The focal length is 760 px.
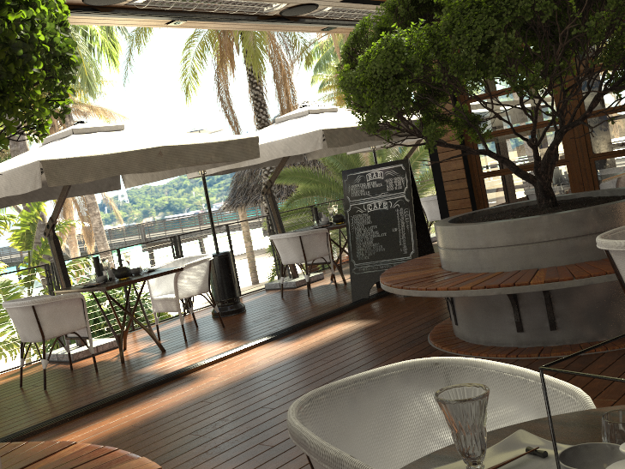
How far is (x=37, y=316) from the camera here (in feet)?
21.1

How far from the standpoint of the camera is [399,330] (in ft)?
20.8

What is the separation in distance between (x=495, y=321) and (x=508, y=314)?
0.12 m

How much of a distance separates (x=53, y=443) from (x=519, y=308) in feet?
10.5

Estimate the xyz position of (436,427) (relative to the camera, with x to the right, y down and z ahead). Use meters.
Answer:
(0.34, 0.52, 2.12)

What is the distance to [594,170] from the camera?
8.22 m

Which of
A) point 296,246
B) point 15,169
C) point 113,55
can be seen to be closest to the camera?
point 15,169

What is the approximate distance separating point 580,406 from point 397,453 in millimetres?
523

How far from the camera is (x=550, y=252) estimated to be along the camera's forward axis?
4.91 meters

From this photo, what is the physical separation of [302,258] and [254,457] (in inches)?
206

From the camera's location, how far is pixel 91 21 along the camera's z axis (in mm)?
6145

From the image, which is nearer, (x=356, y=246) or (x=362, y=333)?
(x=362, y=333)

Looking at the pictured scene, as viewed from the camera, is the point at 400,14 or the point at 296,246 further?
the point at 296,246

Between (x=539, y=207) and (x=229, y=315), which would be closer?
(x=539, y=207)

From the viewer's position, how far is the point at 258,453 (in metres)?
3.99

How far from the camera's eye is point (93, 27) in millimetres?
27715

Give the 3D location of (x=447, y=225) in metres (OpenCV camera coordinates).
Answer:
(0.95, -0.06, 5.45)

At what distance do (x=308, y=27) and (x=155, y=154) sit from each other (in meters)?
2.61

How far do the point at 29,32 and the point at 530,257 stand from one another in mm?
3947

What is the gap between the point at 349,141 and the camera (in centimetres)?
847

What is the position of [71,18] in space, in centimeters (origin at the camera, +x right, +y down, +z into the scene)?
(-193, -173, 593)

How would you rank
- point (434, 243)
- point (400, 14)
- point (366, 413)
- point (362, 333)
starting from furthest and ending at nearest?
1. point (434, 243)
2. point (362, 333)
3. point (400, 14)
4. point (366, 413)

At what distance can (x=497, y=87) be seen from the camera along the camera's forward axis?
8.76m
